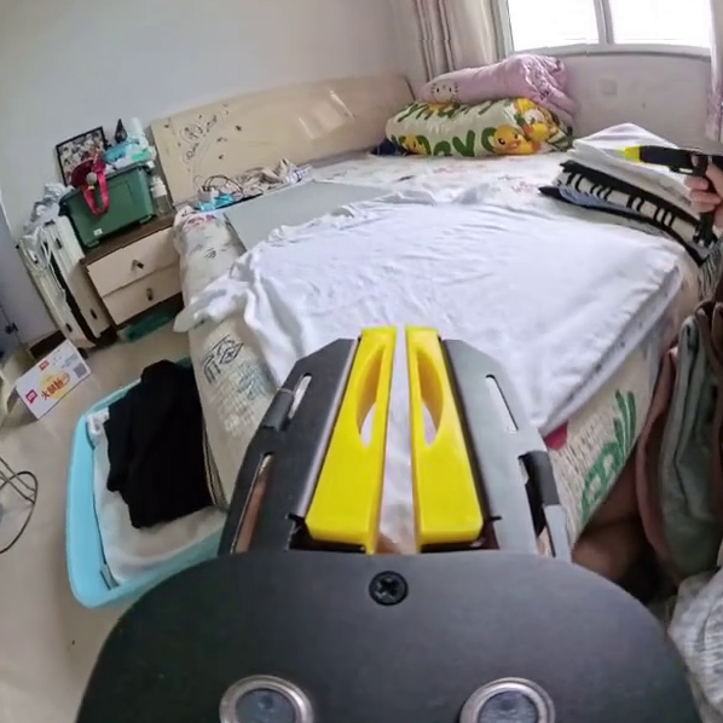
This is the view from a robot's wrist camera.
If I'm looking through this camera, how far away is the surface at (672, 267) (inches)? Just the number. 15.9
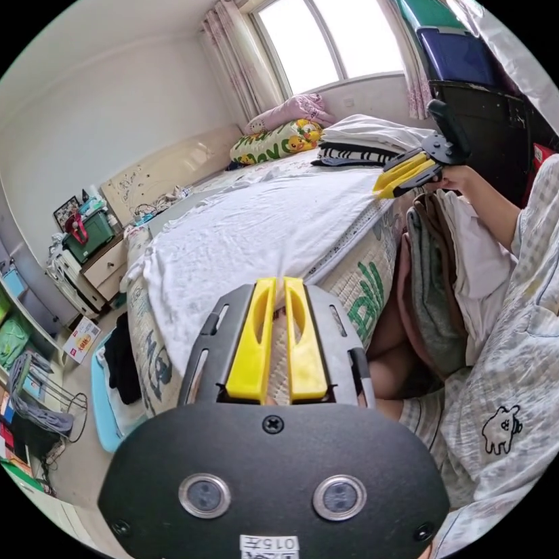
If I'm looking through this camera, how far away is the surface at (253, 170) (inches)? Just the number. 54.7
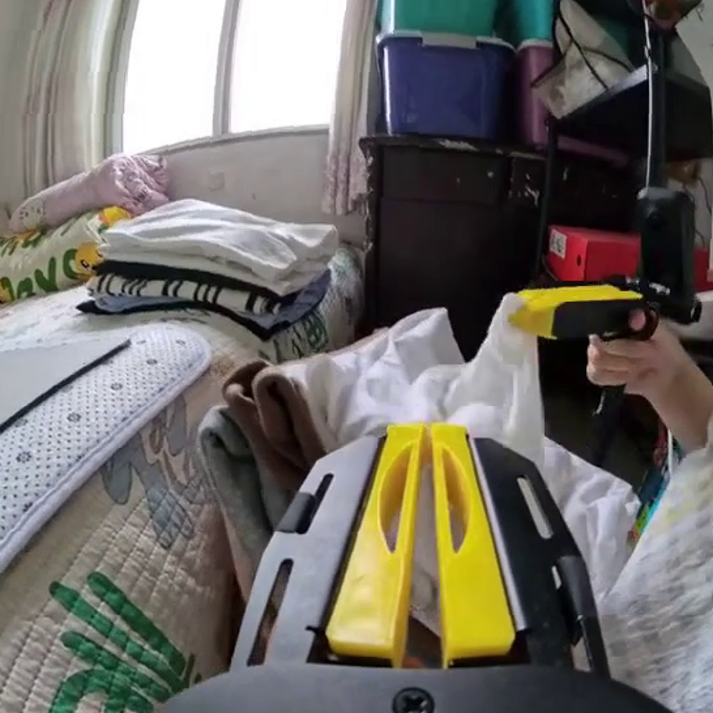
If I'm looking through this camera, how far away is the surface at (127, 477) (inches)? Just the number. 12.1
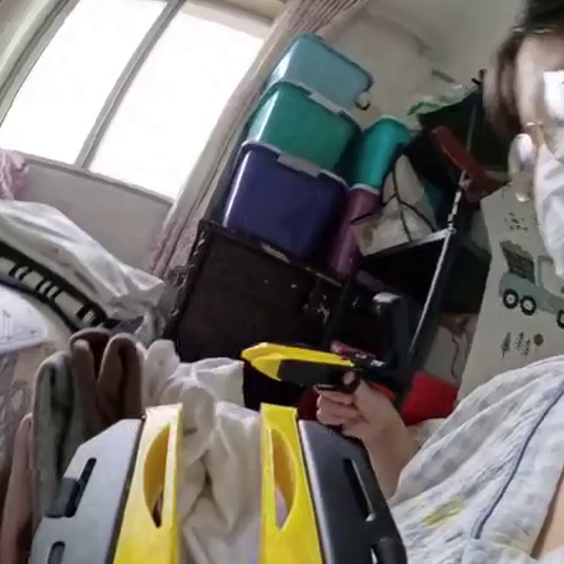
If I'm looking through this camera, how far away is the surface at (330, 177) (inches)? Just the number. 61.3
